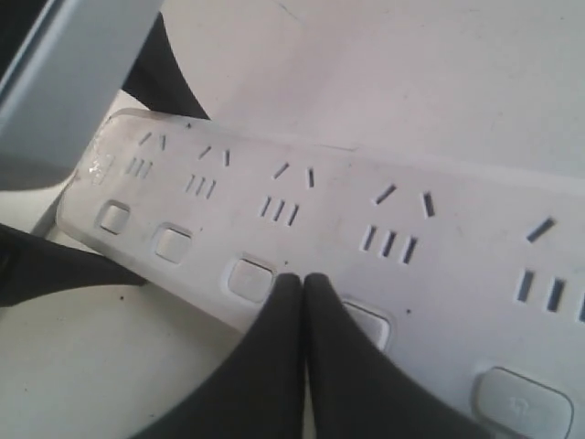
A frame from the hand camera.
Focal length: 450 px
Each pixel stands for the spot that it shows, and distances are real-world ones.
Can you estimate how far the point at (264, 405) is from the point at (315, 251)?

about 6.3 centimetres

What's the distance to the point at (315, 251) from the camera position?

about 12.6 centimetres

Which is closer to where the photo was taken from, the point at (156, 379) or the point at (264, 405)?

the point at (264, 405)

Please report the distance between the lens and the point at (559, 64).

about 14.6 centimetres

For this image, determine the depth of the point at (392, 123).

about 16.7 centimetres

